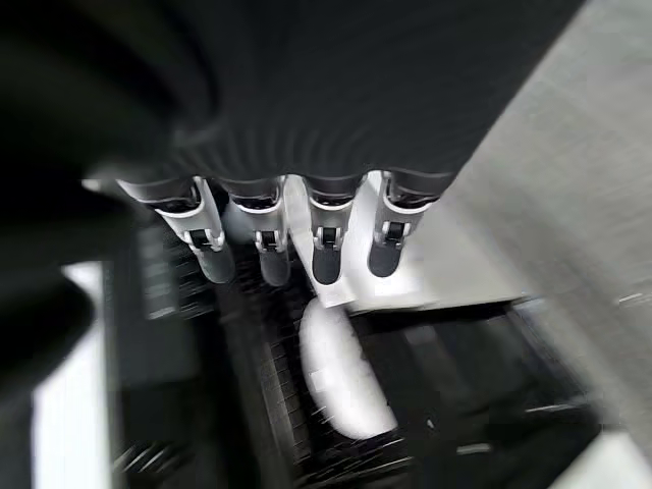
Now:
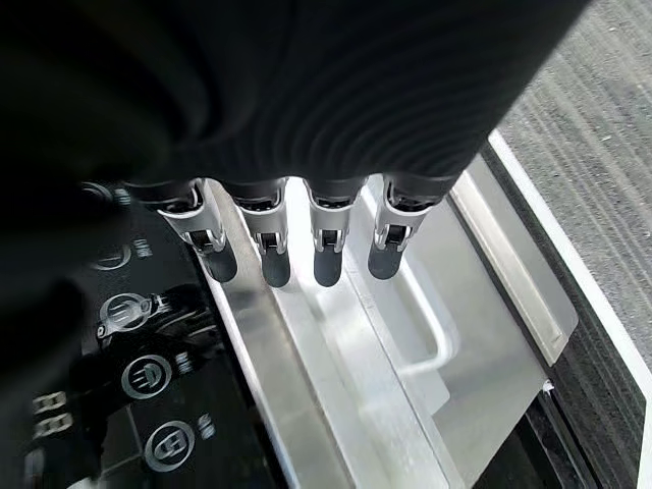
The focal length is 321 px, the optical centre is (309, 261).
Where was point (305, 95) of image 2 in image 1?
on the gripper
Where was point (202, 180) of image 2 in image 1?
on the gripper
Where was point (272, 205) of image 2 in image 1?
on the gripper
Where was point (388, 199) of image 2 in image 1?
on the gripper
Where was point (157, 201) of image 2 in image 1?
on the gripper
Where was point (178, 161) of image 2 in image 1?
on the gripper
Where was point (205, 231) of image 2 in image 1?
on the gripper
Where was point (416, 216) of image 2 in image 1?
on the gripper
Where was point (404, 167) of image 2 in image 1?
on the gripper
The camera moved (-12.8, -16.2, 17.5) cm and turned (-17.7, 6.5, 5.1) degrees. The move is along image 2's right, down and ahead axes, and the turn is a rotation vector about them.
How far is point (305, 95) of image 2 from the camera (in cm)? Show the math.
In image 1: it moves with the camera, so can't triangulate
Depth ≈ 5.3 cm
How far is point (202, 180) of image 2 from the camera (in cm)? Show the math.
In image 1: it moves with the camera, so can't triangulate
Depth ≈ 9.8 cm
